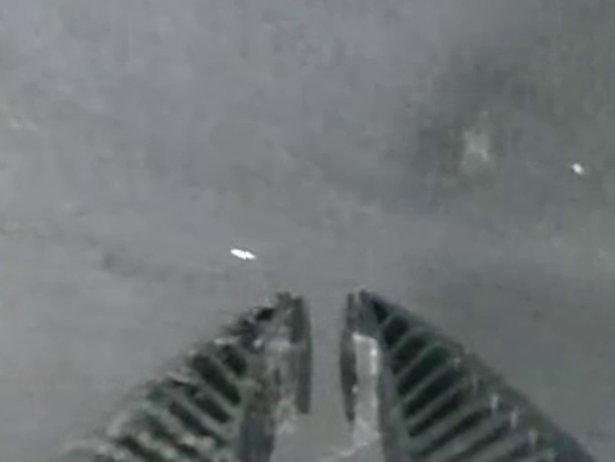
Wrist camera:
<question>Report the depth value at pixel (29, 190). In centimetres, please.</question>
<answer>14.8</answer>
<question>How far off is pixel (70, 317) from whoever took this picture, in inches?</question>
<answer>6.4</answer>
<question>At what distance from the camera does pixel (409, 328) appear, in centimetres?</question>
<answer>12.0</answer>
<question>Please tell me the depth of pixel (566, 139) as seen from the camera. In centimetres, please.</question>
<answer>12.4</answer>
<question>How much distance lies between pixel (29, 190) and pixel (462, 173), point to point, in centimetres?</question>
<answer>7.2</answer>
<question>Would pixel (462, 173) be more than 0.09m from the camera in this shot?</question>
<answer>yes</answer>
